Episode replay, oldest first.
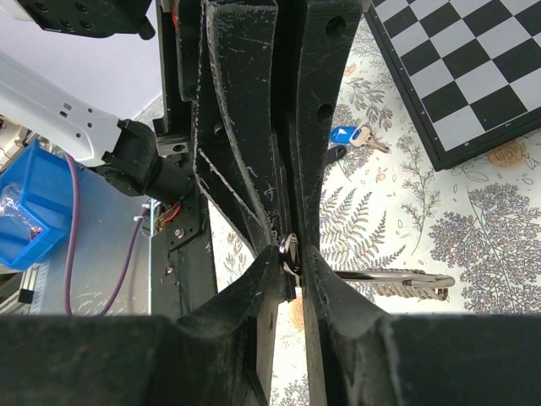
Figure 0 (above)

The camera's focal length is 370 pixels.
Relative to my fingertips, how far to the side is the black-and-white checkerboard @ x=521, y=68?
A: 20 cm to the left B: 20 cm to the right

B: 20 cm to the right

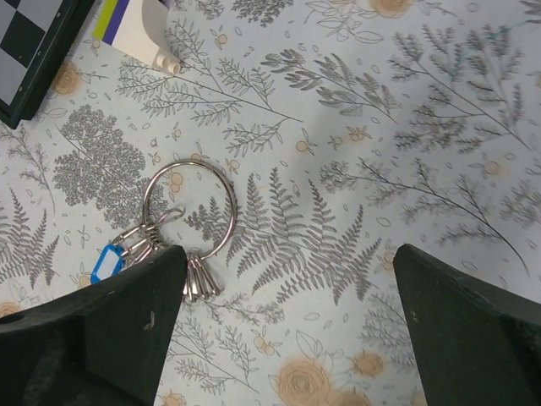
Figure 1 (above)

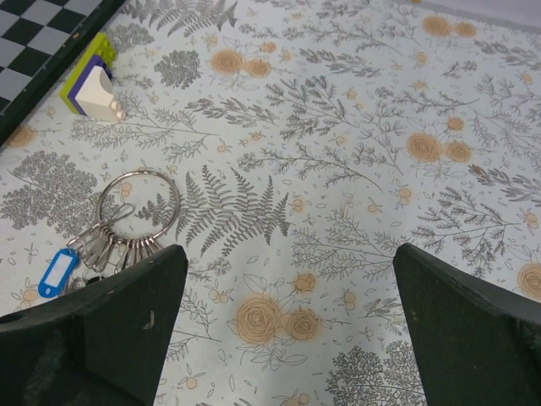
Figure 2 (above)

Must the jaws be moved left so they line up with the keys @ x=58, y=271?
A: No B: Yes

B: Yes

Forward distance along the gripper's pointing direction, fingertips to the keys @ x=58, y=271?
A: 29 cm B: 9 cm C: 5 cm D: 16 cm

B: 9 cm

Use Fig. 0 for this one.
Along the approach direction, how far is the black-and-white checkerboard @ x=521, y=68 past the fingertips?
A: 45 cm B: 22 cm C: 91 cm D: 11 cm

B: 22 cm

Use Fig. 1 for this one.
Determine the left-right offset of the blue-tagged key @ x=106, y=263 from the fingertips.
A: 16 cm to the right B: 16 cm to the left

B: 16 cm to the left

